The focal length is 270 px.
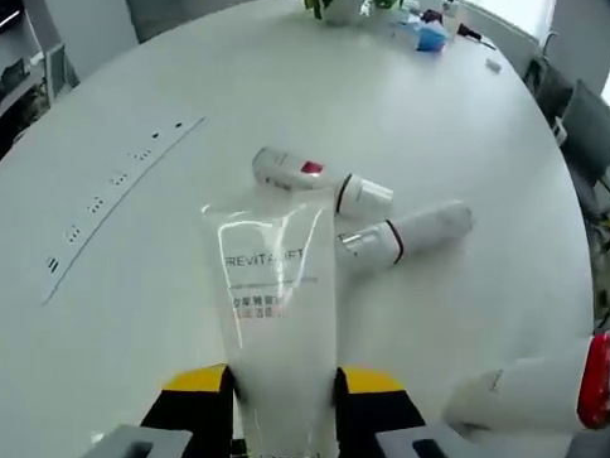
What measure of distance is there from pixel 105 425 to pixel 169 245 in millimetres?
167

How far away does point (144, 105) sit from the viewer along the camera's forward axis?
338 mm

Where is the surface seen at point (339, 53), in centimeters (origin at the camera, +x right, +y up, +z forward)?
(7.5, 33.7, 43.1)

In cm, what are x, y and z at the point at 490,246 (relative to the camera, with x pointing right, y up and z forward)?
(18.3, -1.3, 21.4)

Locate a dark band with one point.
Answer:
(397, 239)

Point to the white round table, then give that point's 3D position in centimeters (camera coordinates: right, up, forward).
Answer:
[121, 323], at (-14.5, -7.4, 16.6)

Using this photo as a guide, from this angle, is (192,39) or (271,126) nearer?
(271,126)

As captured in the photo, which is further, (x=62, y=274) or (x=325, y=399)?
(x=62, y=274)

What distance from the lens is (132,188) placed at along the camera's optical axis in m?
0.241

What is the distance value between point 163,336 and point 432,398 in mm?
204

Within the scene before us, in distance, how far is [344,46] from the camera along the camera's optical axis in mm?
462

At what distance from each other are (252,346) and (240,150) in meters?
0.223

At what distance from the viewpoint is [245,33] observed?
20.64 inches

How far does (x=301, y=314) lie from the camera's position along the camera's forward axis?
90 mm

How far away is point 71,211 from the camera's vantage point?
8.88 inches

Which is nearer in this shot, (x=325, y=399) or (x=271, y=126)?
(x=325, y=399)

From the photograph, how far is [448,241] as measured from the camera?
215 mm

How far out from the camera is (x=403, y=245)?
0.180 m

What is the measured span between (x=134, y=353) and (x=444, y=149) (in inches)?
14.88
